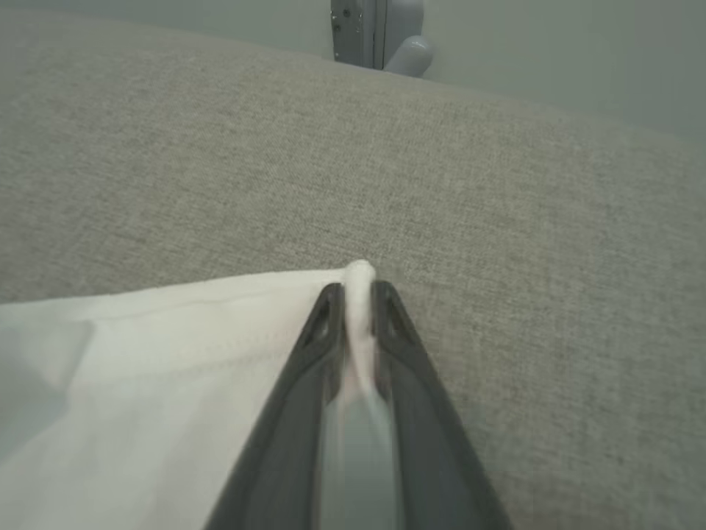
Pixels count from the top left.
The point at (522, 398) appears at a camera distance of 9 centimetres.
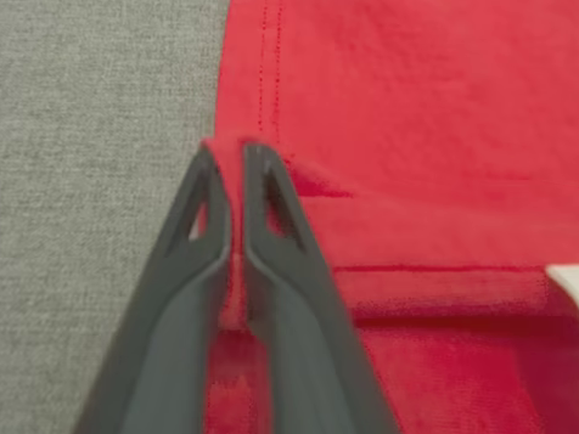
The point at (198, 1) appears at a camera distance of 19 centimetres.
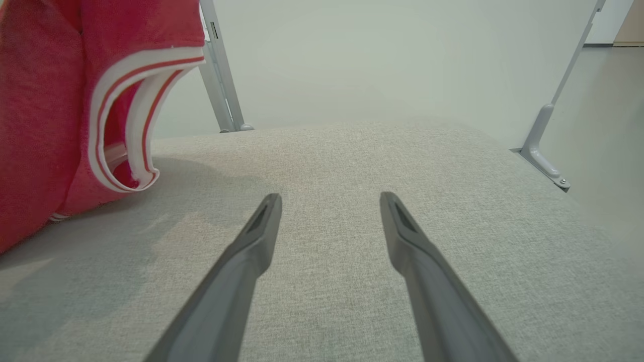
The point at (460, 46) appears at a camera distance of 54 centimetres.
